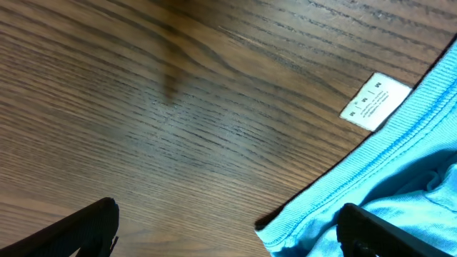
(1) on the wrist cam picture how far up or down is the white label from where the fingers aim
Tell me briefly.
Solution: It's 1.4 inches up.
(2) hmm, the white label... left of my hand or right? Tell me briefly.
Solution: Right!
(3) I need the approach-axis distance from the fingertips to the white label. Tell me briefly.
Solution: I'd say 1.5 inches.
